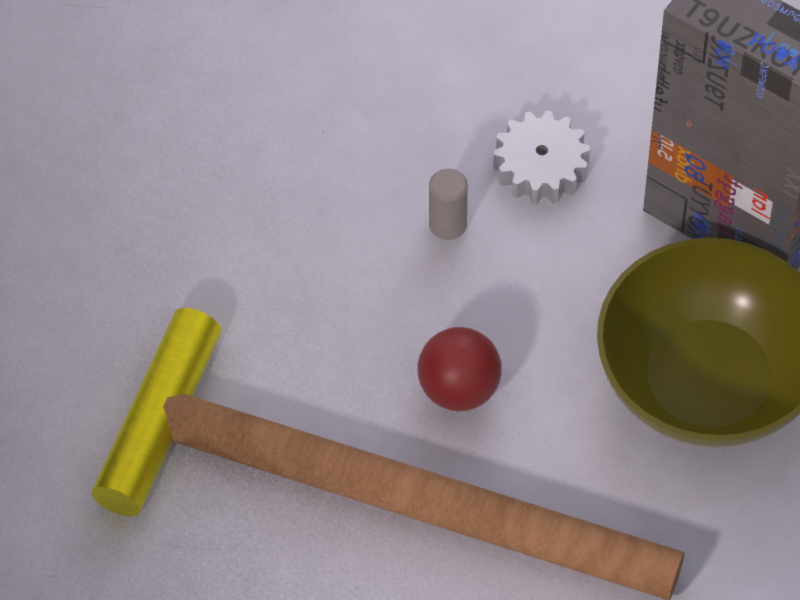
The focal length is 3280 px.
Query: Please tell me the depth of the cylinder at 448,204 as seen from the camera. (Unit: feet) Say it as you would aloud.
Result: six feet
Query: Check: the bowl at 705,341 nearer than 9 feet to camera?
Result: yes
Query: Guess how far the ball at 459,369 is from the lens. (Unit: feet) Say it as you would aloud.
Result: five feet
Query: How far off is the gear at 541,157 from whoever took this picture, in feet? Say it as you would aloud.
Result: six feet
